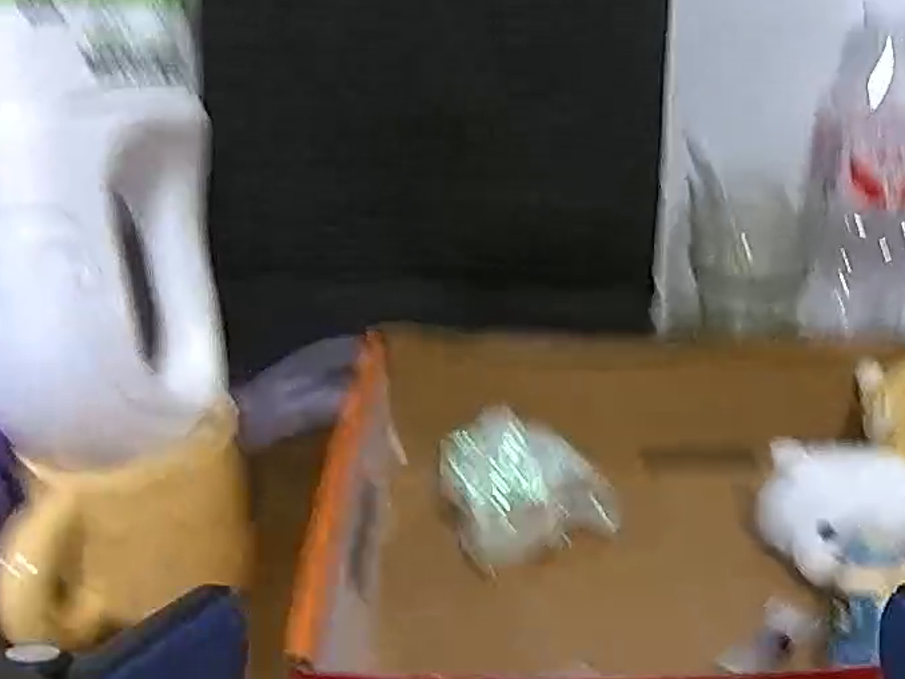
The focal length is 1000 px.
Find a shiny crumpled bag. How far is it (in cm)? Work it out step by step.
Position in the image: (519, 483)
Edge pixels: (498, 407), (546, 551)
Size in pixels = sqrt((546 - 498)^2 + (551 - 407)^2) = 152 px
Actual size ≈ 6.5 cm
Depth = focal length * actual size / size in pixels = 1000 * 6.5 / 152 = 42.8 cm
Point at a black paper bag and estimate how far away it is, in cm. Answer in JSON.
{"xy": [439, 56], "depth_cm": 49.4}
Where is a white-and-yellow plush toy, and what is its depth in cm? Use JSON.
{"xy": [893, 496], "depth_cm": 41.4}
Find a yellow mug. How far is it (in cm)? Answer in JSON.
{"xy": [106, 550], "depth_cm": 36.0}
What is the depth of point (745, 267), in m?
0.62
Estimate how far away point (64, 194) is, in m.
0.32
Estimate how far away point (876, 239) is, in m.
0.60
